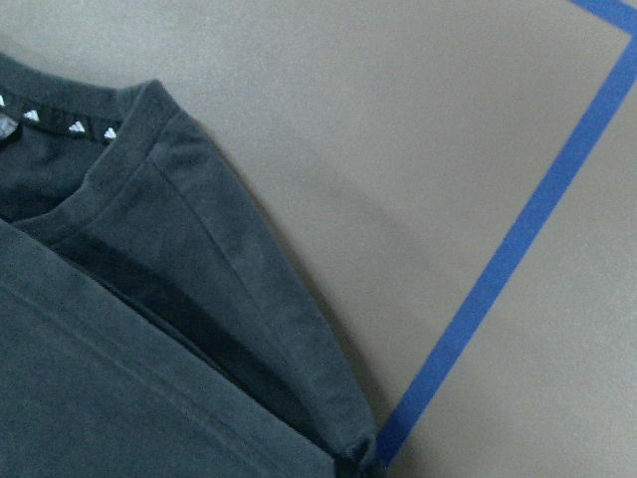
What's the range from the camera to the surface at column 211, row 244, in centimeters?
about 18.7 centimeters
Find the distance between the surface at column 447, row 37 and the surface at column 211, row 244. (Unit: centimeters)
about 12.8 centimeters
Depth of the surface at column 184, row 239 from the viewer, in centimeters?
about 18.9 centimeters
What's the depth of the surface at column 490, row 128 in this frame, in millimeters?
about 185 millimeters
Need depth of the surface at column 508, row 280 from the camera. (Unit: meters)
about 0.181 meters
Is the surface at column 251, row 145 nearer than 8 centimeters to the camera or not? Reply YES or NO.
NO
